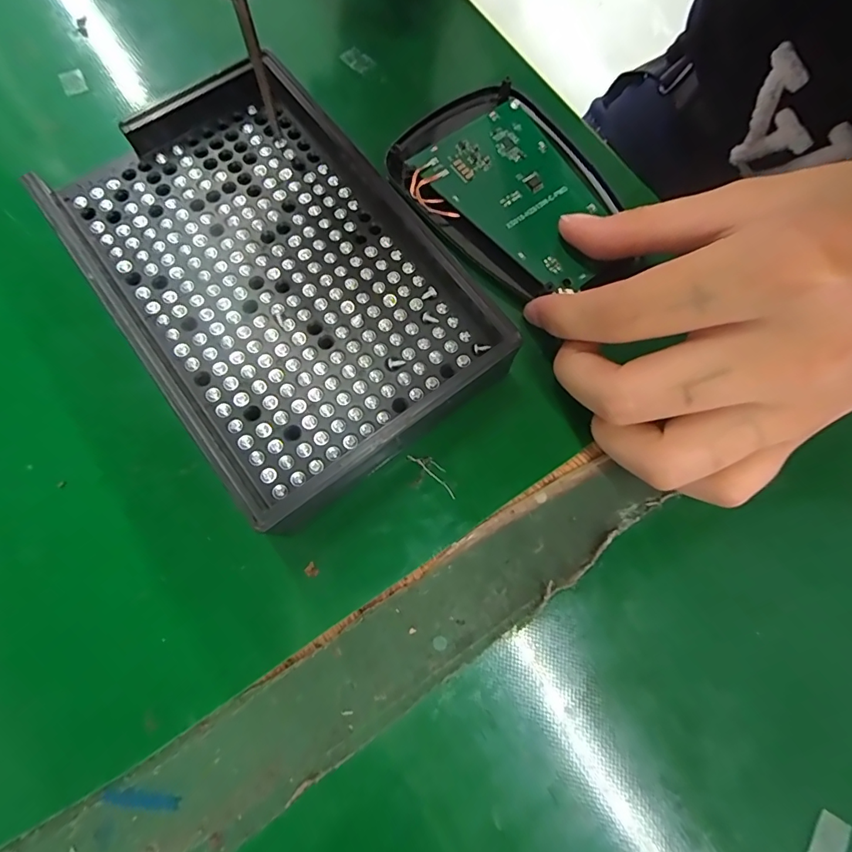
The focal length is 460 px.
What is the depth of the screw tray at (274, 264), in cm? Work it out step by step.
Endpoints: (158, 105), (398, 452)
Real size: about 13.5 cm
Size in pixels = sqrt((398 - 158)^2 + (452 - 105)^2) = 422 px
Depth = focal length * real size / size in pixels = 460 * 13.5 / 422 = 14.7 cm
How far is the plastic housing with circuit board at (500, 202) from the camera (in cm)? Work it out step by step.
Endpoints: (430, 113), (602, 285)
Real size: about 9.0 cm
Size in pixels = sqrt((602 - 430)^2 + (285 - 113)^2) = 243 px
Depth = focal length * real size / size in pixels = 460 * 9.0 / 243 = 17.0 cm
